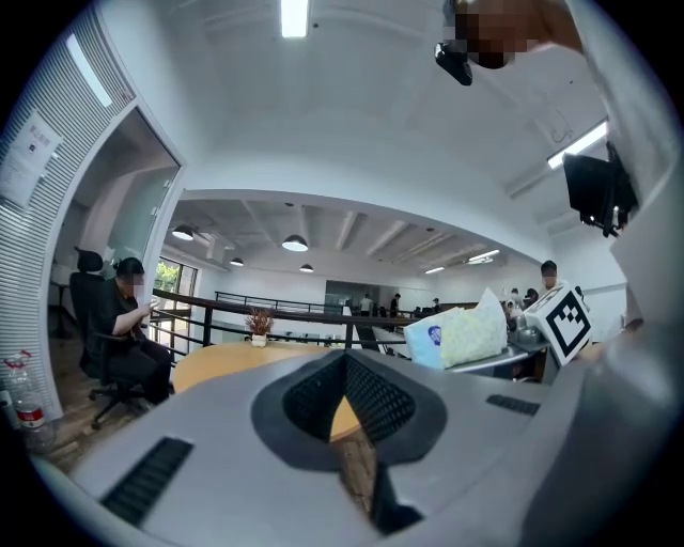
Which of the surface at 374,290 or the surface at 441,136 is the shorter distance from the camera? the surface at 441,136
What depth would a depth sensor at the camera report for the surface at 421,277? 6.04 metres
what depth is the surface at 441,291 at 5.26 metres
